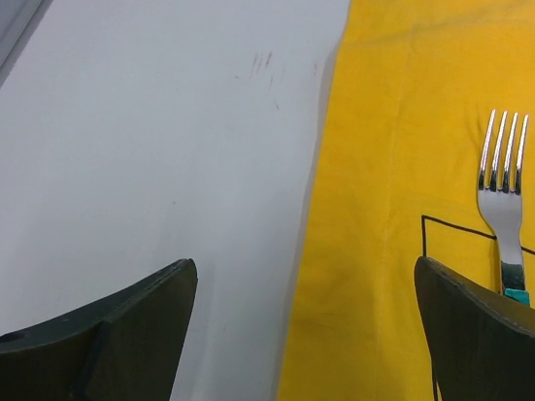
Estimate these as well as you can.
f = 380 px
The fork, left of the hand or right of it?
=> Right
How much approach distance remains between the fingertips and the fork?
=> 6.0 centimeters
